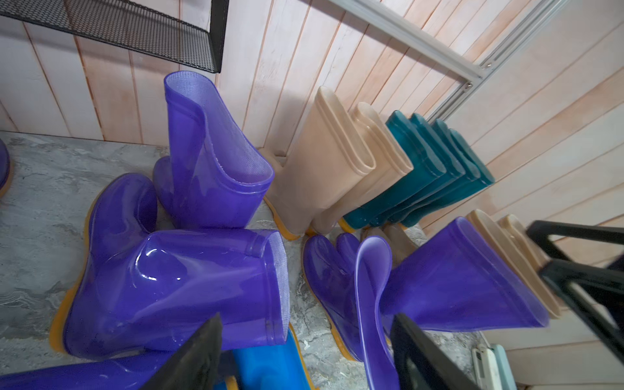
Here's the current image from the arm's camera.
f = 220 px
From the tips of the fingers, how far forward along the approach axis is the toppled purple boot at (169, 283)?
Projected onto the approach axis, the distance from the fingertips to the toppled purple boot at (169, 283) comes to 10.9 cm.

Would a move to the left bring the gripper in line with the toppled purple boot at (169, 283)? Reply YES or NO.
YES

